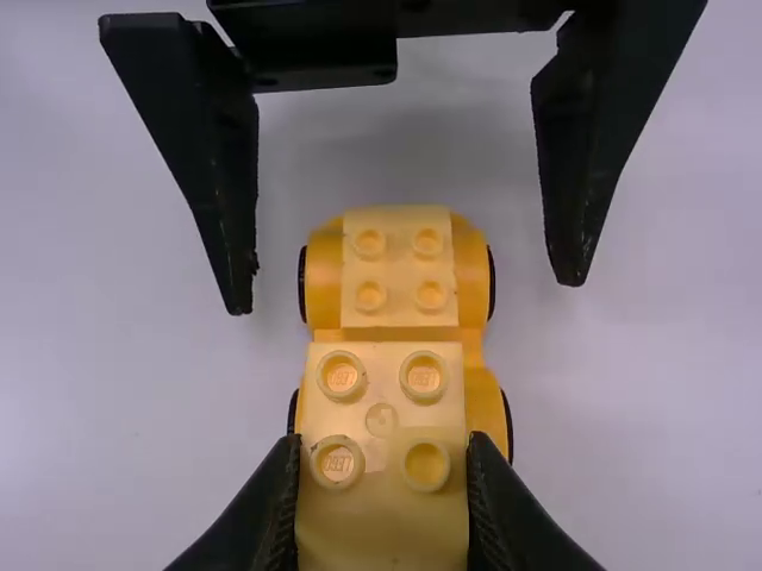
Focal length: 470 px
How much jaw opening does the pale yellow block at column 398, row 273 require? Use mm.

~31mm

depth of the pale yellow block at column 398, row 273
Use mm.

~129mm

